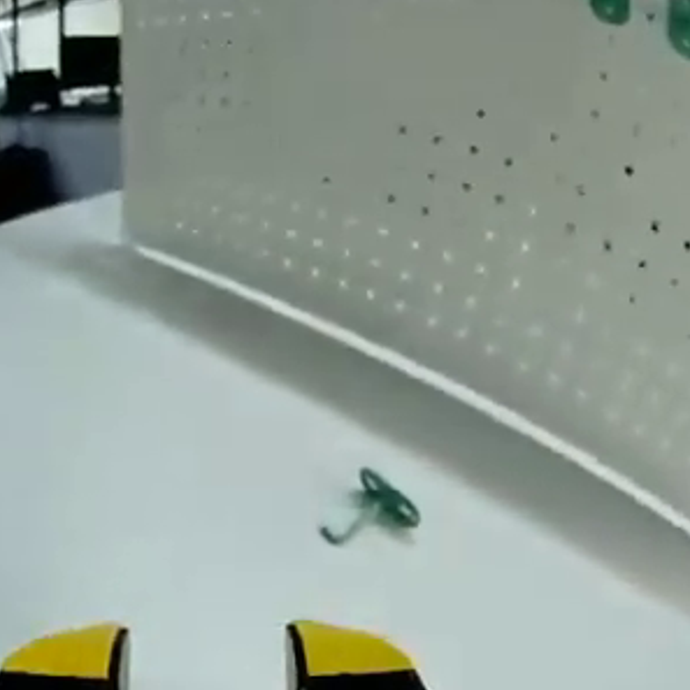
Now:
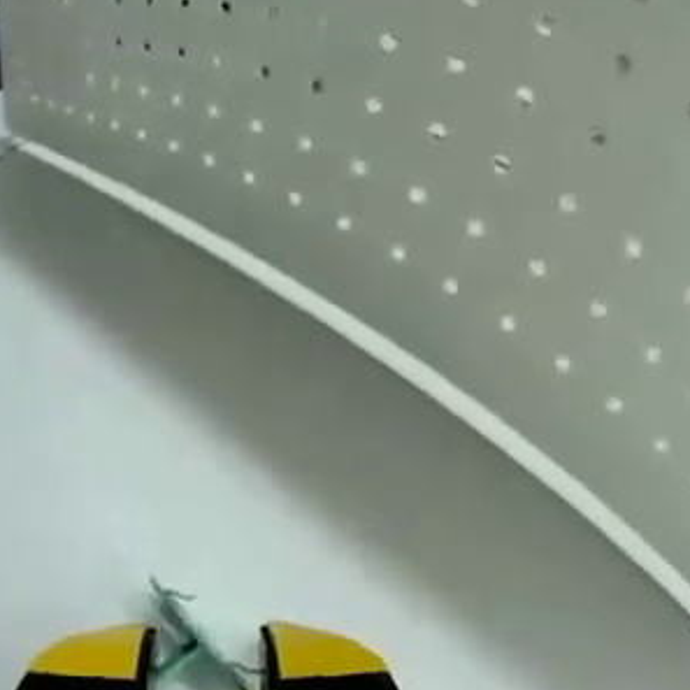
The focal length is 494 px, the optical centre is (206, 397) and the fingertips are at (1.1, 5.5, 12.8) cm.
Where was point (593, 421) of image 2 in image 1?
[578, 407]
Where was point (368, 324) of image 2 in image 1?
[414, 360]
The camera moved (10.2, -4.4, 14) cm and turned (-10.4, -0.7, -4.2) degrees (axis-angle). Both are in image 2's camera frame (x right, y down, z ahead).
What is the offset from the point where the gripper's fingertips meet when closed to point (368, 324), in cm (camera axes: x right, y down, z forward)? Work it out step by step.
Same point in image 1: (414, 360)
Lens distortion: too large to triangulate
Depth ≈ 20.4 cm
Right of the camera ≈ 7.0 cm
Down from the camera ≈ -3.2 cm
From the fingertips = (right, down, depth) - fingertips = (7.0, -3.2, 20.4) - (1.1, 5.5, 12.8) = (5.9, -8.7, 7.6) cm
Between the fingers? no
